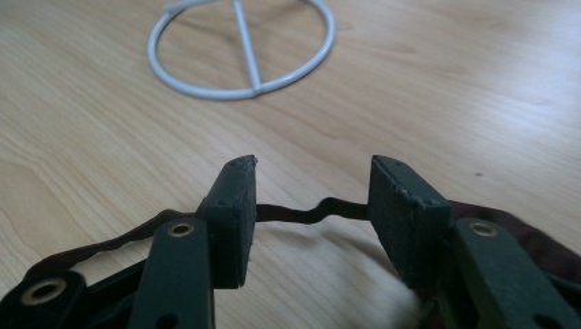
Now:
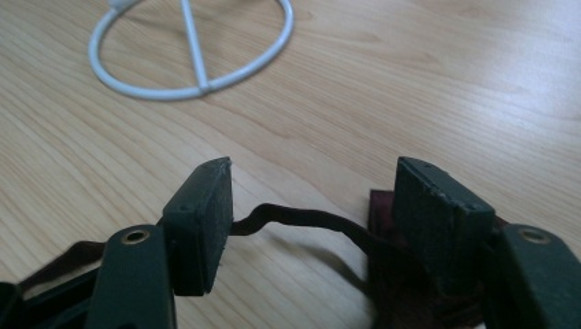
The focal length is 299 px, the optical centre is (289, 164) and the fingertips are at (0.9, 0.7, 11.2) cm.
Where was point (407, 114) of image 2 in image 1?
[443, 120]
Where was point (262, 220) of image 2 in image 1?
[322, 212]
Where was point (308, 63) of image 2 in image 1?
[350, 71]
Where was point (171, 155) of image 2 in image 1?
[230, 149]
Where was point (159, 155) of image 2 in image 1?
[219, 149]
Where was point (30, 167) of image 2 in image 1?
[104, 155]
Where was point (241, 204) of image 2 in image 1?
[299, 197]
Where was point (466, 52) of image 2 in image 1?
[496, 65]
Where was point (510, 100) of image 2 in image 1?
[538, 111]
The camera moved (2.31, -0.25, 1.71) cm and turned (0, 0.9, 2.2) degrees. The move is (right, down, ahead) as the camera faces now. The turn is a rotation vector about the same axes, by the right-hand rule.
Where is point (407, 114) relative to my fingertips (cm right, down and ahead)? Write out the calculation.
In image 1: (443, 120)
Lens distortion: small
Without the rotation = (443, 120) rotated by (0, -0.9, -2.2) degrees = (435, 115)
Parallax in x = 435 - 407 = 28 px
Pixels from centre = 435 - 289 = 146 px
Depth = (focal length * move right - pixels from centre * move ahead) / parallax = (299 * 2.31 - 146 * 1.71) / 28 = (690.69 - 249.66) / 28 = 441.03 / 28 = 15.8 cm
Right of the camera = (x - centre x) * depth / focal length = (407 - 289) * 15.8 / 299 = 6.2 cm
Down from the camera = (y - centre y) * depth / focal length = (114 - 164) * 15.8 / 299 = -2.6 cm
Offset = (right, down, depth) - fingertips = (6.2, -2.6, 15.8) - (0.9, 0.7, 11.2) = (5.3, -3.3, 4.6) cm
If I closed now, would that point be between the fingertips? no
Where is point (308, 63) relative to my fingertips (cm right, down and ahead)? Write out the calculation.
In image 1: (350, 71)
Lens distortion: small
Without the rotation = (350, 71) rotated by (0, -0.9, -2.2) degrees = (342, 69)
Parallax in x = 342 - 308 = 34 px
Pixels from centre = 342 - 289 = 53 px
Depth = (focal length * move right - pixels from centre * move ahead) / parallax = (299 * 2.31 - 53 * 1.71) / 34 = (690.69 - 90.63) / 34 = 600.06 / 34 = 17.6 cm
Right of the camera = (x - centre x) * depth / focal length = (308 - 289) * 17.6 / 299 = 1.1 cm
Down from the camera = (y - centre y) * depth / focal length = (63 - 164) * 17.6 / 299 = -5.9 cm
Offset = (right, down, depth) - fingertips = (1.1, -5.9, 17.6) - (0.9, 0.7, 11.2) = (0.2, -6.6, 6.4) cm
If I closed now, would that point be between the fingertips? no
